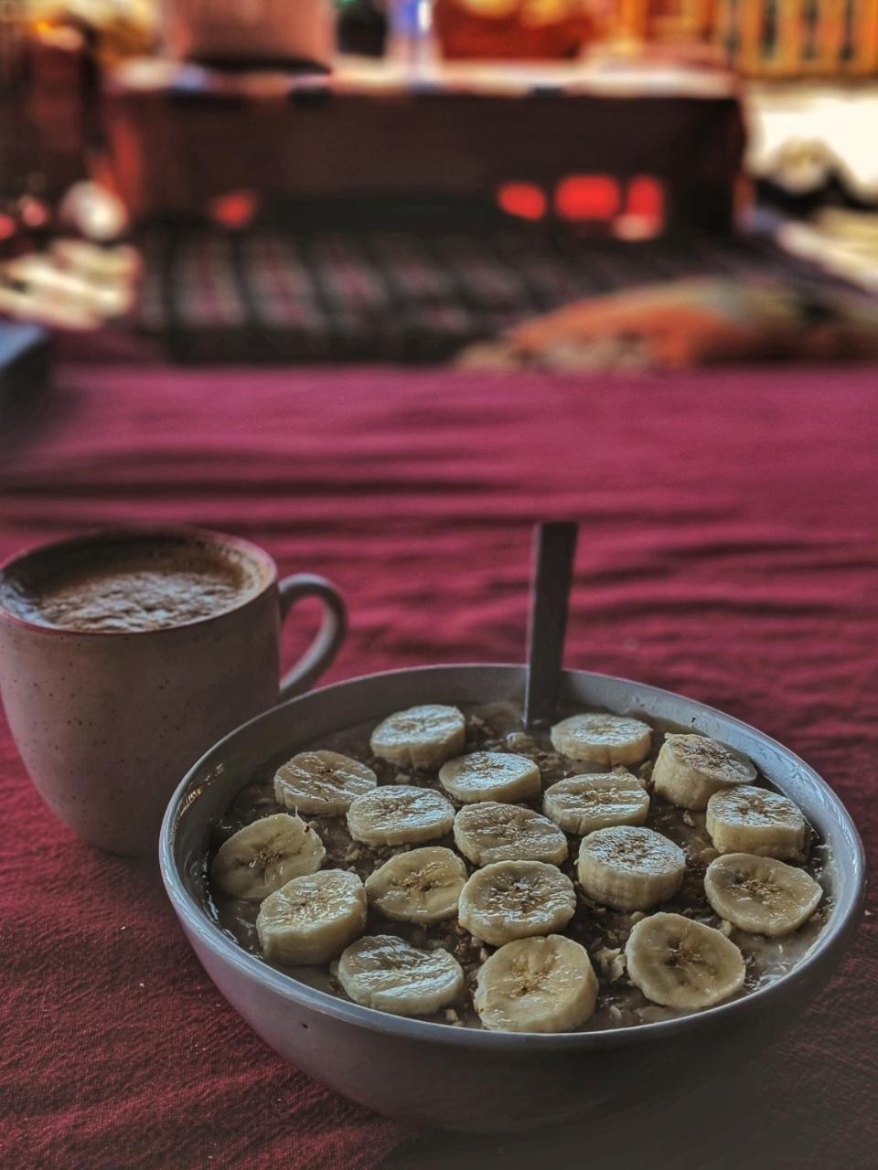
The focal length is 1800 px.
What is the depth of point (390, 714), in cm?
56.6
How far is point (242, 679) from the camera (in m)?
0.560
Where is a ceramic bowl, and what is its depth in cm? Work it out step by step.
Position in the image: (487, 1058)
Edge pixels: (171, 899), (832, 970)
Size in the image = √((832 − 171)² + (970 − 899)²) = 665 px
Real size ≈ 16.0 cm
Distance from the camera = focal length × real size ÷ size in the image = 1800 × 16.0 ÷ 665 = 43.3 cm
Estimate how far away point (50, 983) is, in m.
0.520
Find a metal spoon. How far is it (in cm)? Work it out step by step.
Position in the image: (548, 617)
Edge pixels: (539, 724), (557, 521)
Size in the image = √((557 − 539)² + (724 − 521)²) = 204 px
Real size ≈ 6.5 cm
Distance from the camera = focal length × real size ÷ size in the image = 1800 × 6.5 ÷ 204 = 57.4 cm
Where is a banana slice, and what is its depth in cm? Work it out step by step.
Position in the image: (400, 976)
Edge pixels: (338, 965), (463, 986)
Size in the image = √((463 − 338)² + (986 − 965)²) = 127 px
Real size ≈ 3.2 cm
Distance from the camera = focal length × real size ÷ size in the image = 1800 × 3.2 ÷ 127 = 45.4 cm
